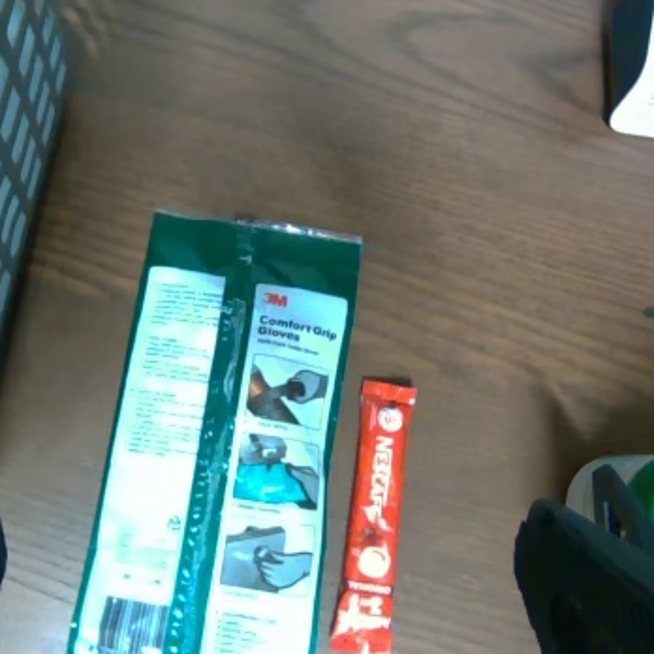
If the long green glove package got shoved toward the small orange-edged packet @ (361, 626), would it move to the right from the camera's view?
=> yes
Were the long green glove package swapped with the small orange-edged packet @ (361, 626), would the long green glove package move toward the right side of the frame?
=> yes
